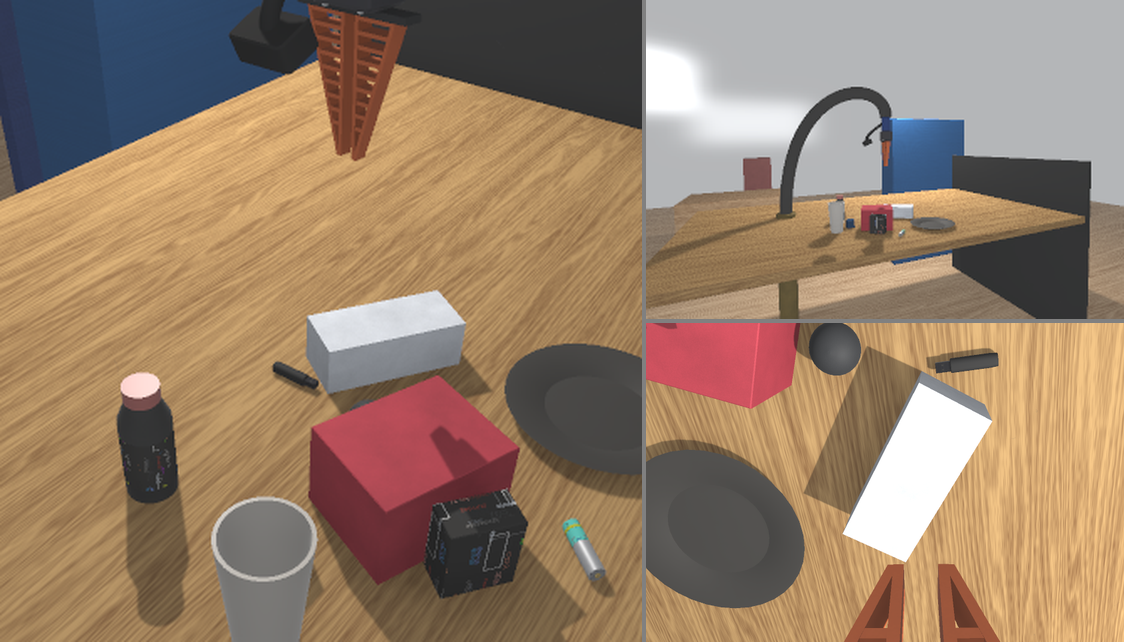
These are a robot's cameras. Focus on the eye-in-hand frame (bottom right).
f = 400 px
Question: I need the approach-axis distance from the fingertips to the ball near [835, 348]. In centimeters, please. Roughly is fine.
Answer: 20 centimeters

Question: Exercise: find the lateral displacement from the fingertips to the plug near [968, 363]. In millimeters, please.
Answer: right 39 millimeters

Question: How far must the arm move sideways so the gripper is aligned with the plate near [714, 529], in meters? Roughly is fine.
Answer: left 0.21 meters

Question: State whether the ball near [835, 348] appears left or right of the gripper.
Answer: left

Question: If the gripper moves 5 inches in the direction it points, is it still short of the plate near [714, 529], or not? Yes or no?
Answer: yes

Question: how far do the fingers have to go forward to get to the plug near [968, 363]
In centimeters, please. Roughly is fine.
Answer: 23 centimeters

